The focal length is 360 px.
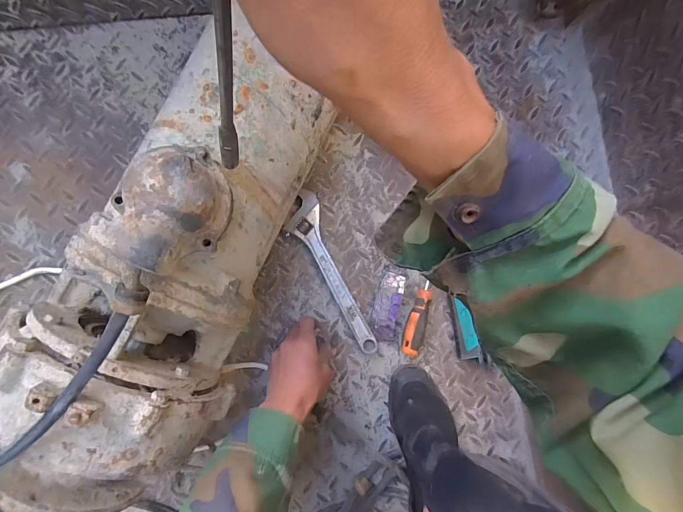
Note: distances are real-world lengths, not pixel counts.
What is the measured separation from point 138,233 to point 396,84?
0.233 m

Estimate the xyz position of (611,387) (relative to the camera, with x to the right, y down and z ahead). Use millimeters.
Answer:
(144, 71, 193)

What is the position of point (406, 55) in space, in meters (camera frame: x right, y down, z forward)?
(0.022, -0.067, 0.125)

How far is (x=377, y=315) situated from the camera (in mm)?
585

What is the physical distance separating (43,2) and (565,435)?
802mm

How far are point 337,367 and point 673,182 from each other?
1.925ft

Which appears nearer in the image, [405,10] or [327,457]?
[405,10]

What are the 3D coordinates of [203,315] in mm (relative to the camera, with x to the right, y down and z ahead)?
(-145, 64, 369)

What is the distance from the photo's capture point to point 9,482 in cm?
33.8

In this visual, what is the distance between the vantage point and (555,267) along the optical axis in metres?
0.172

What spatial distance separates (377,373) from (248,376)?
21.2cm

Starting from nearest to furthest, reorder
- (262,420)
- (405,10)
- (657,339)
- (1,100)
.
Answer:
(405,10), (657,339), (262,420), (1,100)

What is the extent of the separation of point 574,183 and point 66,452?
431 mm

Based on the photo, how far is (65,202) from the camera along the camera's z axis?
0.554 m

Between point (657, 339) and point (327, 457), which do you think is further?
point (327, 457)

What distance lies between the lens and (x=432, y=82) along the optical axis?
0.433 feet

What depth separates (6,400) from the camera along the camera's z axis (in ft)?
0.996

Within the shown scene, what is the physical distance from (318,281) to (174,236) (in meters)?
0.323

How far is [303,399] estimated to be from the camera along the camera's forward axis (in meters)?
0.436

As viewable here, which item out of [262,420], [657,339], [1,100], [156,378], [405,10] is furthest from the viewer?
[1,100]

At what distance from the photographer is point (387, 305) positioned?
0.580m

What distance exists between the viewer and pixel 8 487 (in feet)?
1.084

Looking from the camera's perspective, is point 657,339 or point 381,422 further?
point 381,422
